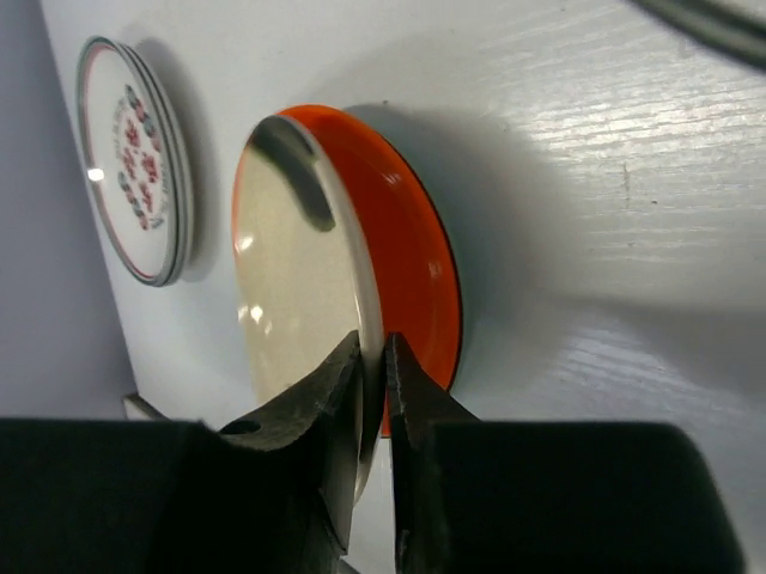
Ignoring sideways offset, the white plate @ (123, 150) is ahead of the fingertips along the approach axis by 24.0 cm.
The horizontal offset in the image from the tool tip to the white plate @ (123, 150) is 21.3 cm left.
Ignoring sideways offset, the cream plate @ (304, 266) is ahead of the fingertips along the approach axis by 4.8 cm.
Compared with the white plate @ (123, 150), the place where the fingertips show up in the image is lower.
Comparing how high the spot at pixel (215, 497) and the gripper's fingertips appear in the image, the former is lower.
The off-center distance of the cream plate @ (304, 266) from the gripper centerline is 3.1 cm left.
